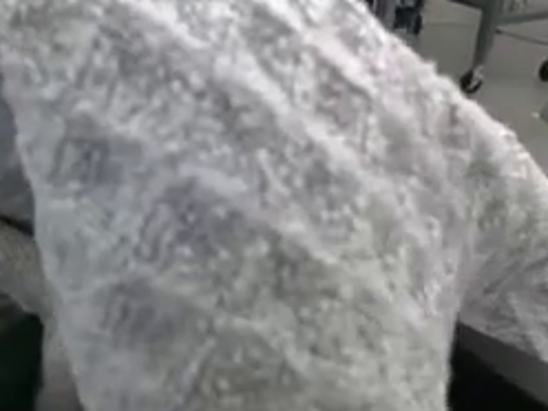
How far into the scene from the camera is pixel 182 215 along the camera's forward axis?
6.3cm

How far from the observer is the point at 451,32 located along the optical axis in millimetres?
4549

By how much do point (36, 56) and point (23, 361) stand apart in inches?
1.55

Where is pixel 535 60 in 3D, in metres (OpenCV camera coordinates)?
(1.471, -0.827, 4.328)

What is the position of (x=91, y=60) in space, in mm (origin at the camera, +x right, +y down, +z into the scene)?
(-16, -13, 62)

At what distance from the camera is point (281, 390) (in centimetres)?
6.5

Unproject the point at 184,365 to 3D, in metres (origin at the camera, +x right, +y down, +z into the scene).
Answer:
(-0.008, 0.014, 0.064)

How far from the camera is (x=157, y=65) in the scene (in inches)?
2.49

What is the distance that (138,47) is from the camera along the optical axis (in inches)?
2.47

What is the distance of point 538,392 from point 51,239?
0.184ft

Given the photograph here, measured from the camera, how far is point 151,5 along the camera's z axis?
0.064 m

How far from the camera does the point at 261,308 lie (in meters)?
0.065

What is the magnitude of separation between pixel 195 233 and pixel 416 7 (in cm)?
465.5

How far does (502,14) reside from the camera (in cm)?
389.1

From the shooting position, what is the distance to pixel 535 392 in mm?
83
